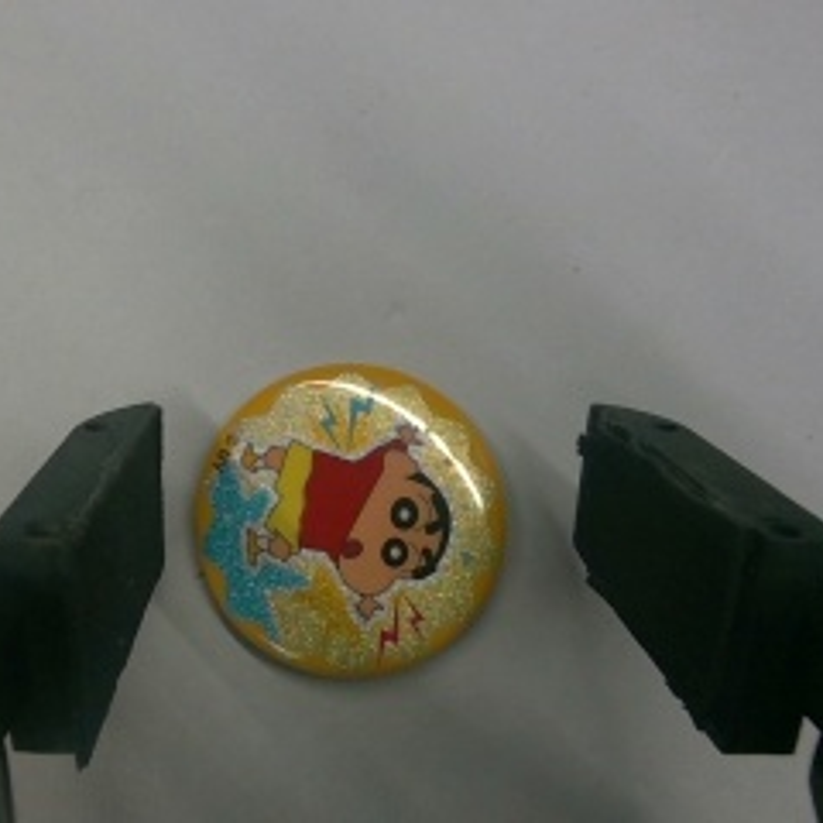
From the lens, the round yellow cartoon badge is about 10.3 cm away.
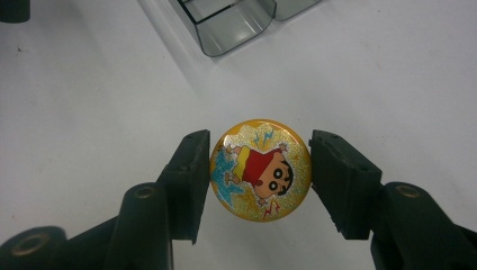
From the lens, the round yellow cartoon badge is about 8.7 cm away.
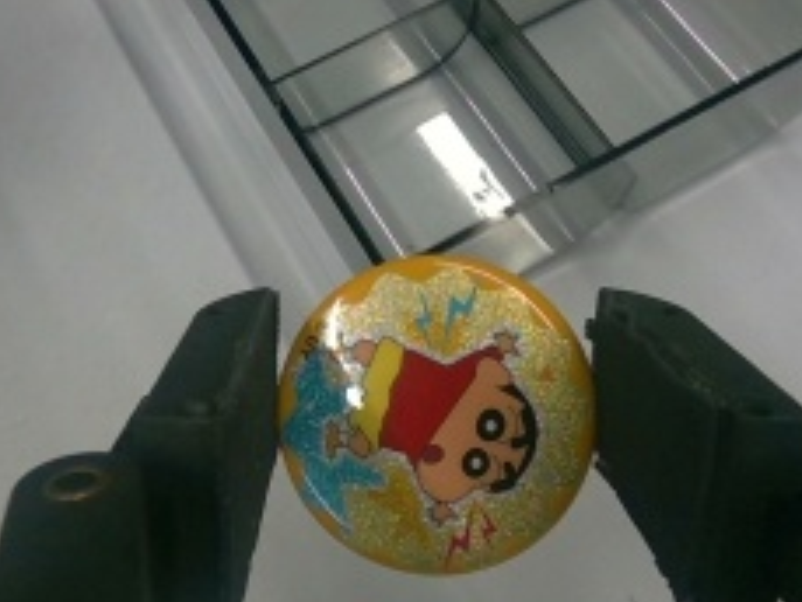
From the lens, the round yellow cartoon badge is about 8.7 cm away.
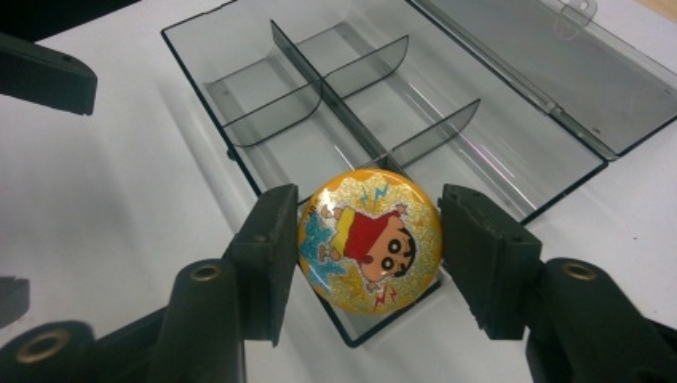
From the lens, the round yellow cartoon badge is about 8.7 cm away.
